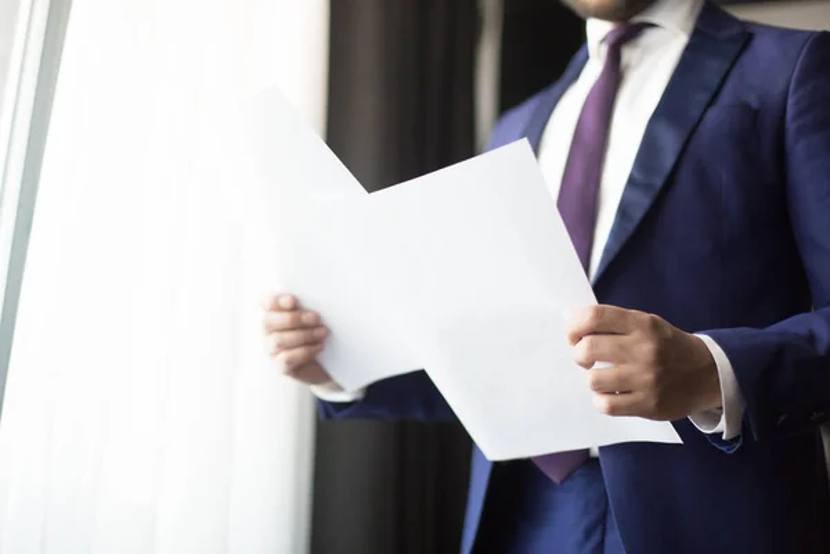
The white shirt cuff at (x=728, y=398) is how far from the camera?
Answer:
about 99.2 cm
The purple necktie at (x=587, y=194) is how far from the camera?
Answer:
about 120.3 cm
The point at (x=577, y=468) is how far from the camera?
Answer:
about 117.1 cm
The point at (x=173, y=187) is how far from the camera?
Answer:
about 140.6 cm
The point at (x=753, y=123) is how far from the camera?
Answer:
about 115.0 cm
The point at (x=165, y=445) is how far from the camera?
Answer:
about 135.7 cm
